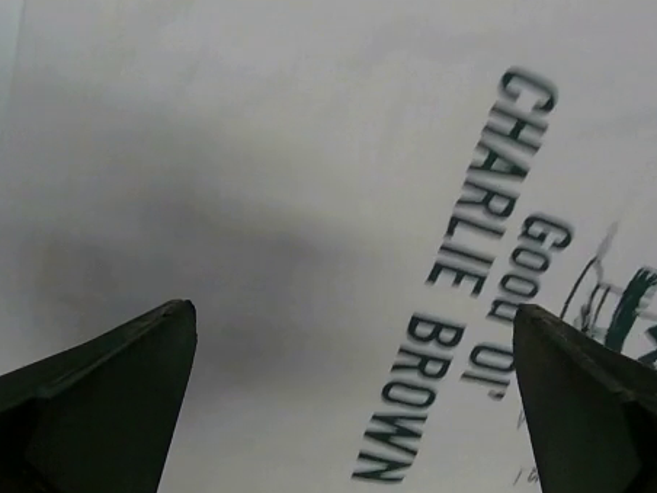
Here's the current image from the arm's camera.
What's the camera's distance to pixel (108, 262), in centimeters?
22.9 centimeters
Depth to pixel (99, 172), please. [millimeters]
219 millimeters
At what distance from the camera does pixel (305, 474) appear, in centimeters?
27.6 centimeters
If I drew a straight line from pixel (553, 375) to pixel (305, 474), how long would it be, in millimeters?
193 millimeters
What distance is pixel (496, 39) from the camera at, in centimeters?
23.8 centimeters
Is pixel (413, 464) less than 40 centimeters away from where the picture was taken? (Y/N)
Y
